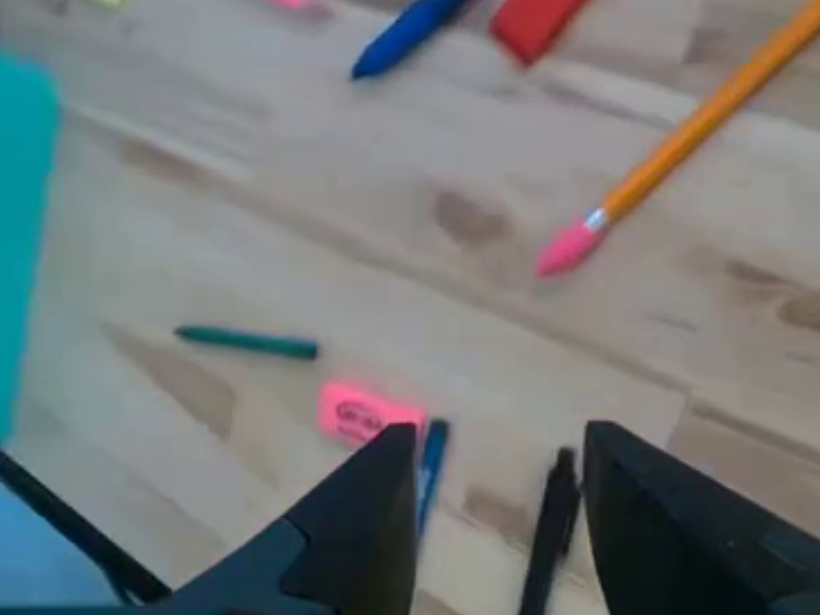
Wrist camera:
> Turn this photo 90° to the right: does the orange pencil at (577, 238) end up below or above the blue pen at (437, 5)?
Below.
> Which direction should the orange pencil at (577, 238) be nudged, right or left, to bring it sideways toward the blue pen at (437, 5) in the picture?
Left.
